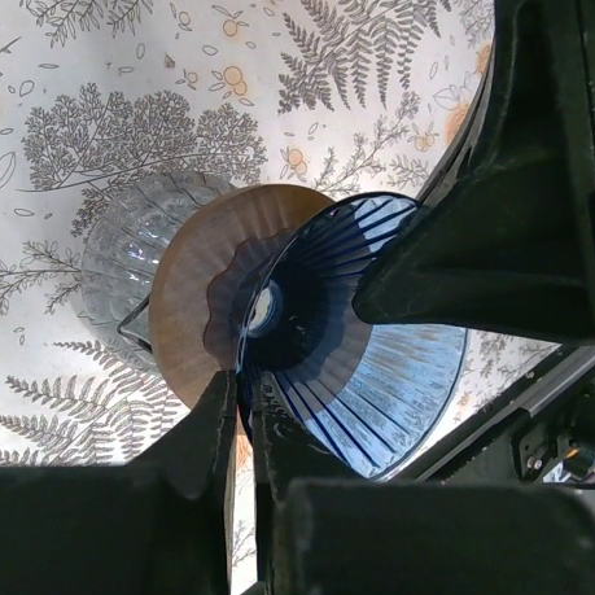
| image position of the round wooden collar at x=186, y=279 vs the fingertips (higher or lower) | higher |
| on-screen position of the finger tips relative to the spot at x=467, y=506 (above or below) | above |
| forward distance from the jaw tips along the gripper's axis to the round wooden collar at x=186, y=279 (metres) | 0.041 |
